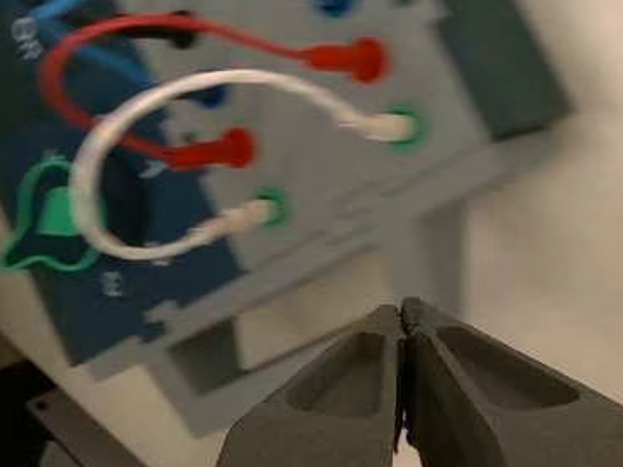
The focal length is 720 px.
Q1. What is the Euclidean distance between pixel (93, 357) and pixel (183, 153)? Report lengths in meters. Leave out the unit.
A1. 0.108

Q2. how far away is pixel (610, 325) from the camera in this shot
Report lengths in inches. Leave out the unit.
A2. 10.6

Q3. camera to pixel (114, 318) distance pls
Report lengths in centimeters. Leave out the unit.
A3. 30.2

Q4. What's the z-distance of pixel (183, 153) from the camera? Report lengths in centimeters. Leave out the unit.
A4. 26.2

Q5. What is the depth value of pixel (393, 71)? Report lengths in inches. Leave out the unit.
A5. 8.4

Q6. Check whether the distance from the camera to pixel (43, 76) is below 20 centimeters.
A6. no

